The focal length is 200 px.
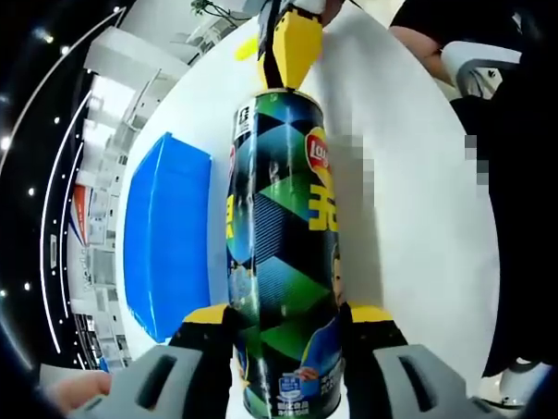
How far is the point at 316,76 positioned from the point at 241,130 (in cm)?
12.7

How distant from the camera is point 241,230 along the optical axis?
0.300 ft

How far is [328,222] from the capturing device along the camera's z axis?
95 millimetres

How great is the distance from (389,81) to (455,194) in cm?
10.9

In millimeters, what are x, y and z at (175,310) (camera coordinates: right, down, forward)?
(-107, 101, 159)

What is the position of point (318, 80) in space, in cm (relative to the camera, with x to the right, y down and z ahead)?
(3.8, -13.2, 16.6)

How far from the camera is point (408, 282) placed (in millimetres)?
96

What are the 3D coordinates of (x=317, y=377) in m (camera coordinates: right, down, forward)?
(0.018, 0.083, 0.069)

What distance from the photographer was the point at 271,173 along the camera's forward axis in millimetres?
94

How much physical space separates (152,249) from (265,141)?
0.147 meters

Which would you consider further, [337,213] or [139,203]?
[139,203]

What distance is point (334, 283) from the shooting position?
9.0 cm

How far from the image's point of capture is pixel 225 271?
0.193 meters

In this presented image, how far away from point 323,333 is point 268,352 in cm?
2.8

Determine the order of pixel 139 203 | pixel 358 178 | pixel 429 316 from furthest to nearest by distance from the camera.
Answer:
pixel 139 203 > pixel 358 178 > pixel 429 316

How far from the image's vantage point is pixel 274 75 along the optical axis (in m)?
0.120

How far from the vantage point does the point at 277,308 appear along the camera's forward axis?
0.255 feet

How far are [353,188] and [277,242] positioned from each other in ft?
0.249

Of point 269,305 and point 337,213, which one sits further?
point 337,213

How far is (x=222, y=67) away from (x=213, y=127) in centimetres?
19.3

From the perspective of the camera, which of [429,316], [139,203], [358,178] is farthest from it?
[139,203]

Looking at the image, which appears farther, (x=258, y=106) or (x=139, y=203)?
(x=139, y=203)

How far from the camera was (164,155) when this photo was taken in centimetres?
18.2
